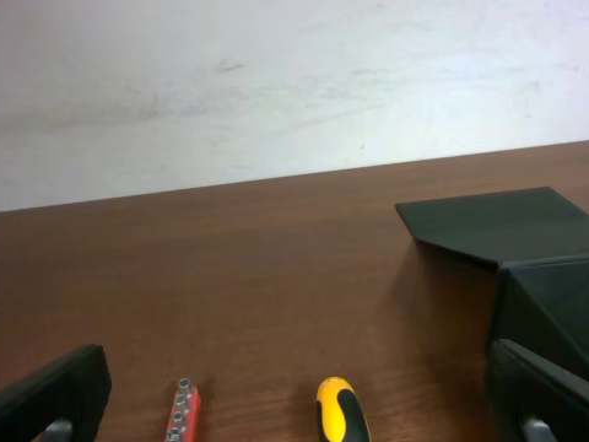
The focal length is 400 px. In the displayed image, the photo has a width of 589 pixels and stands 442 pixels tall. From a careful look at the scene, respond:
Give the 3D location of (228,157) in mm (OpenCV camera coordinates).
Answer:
(-102, -98, 623)

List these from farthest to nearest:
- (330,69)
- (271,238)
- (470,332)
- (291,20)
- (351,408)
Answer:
(330,69), (291,20), (271,238), (470,332), (351,408)

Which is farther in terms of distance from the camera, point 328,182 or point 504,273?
point 328,182

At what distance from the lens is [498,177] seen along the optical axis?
565 mm

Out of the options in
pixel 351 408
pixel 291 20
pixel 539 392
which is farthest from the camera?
pixel 291 20

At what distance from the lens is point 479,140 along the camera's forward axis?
64.0 centimetres

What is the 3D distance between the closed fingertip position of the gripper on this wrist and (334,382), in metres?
0.18

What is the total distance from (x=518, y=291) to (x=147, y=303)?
1.071 ft

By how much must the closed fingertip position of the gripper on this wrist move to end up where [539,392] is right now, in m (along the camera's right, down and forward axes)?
(0.046, -0.001, -0.021)

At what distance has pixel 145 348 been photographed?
0.34 metres

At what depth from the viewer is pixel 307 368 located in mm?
307

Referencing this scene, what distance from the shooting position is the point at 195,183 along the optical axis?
640 mm

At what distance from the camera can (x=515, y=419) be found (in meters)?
0.08

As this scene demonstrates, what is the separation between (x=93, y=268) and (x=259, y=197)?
0.24m

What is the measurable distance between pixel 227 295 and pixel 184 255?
0.10 metres

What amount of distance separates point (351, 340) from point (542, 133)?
0.53m

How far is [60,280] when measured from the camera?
0.45 m

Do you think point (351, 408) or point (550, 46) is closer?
point (351, 408)

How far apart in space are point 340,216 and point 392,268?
124mm

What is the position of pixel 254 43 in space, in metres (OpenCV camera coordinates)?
(-0.054, -0.242, 0.543)

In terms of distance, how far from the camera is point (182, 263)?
45.6 centimetres

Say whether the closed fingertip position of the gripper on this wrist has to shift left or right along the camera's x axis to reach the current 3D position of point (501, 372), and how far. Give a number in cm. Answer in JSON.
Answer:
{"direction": "right", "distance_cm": 4.6}

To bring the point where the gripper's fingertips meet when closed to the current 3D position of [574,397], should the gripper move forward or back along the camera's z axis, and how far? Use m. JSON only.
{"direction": "back", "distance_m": 0.029}

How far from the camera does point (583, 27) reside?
562 millimetres

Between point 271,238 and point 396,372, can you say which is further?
point 271,238

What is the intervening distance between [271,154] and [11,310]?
388 millimetres

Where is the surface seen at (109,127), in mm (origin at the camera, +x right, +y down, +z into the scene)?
(-271, -138, 586)
